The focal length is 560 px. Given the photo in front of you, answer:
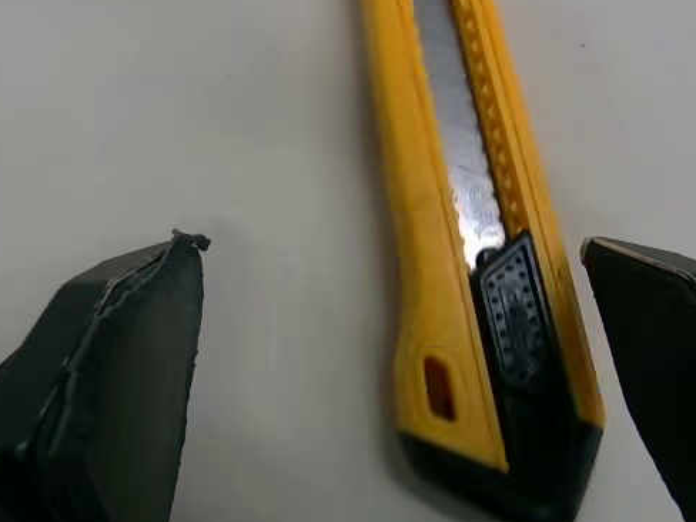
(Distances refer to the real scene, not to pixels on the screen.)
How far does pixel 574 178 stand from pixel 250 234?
0.066 metres

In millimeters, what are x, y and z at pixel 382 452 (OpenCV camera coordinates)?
(6, 33, 99)

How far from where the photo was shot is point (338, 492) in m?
0.097

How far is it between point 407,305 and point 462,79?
50mm

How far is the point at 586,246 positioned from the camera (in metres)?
0.096

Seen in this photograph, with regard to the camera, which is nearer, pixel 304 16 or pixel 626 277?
pixel 626 277

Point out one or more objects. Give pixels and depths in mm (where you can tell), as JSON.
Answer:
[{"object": "table", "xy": [126, 64]}, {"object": "yellow utility knife", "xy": [462, 176], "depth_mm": 107}]

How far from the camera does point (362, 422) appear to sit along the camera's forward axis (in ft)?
0.329

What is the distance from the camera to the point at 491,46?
114 mm

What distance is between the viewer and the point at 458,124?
0.111 m

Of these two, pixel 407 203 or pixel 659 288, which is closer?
pixel 659 288

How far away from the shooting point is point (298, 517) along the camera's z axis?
0.096m

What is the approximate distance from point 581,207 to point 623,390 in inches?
1.60

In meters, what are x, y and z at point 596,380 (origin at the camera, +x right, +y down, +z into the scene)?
(0.045, 0.022, 0.101)

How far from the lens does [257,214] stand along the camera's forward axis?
11.2cm

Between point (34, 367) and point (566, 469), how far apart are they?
7.8 centimetres

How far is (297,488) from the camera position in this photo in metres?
0.098
